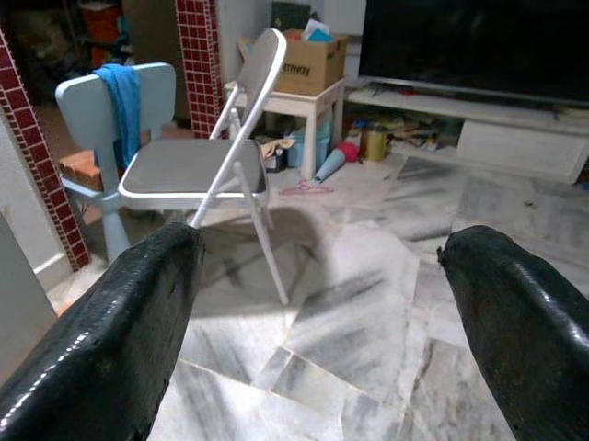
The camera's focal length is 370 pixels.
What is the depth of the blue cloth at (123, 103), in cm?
100.1
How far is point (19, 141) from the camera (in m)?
1.016
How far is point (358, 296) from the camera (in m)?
1.205
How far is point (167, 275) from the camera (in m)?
0.075
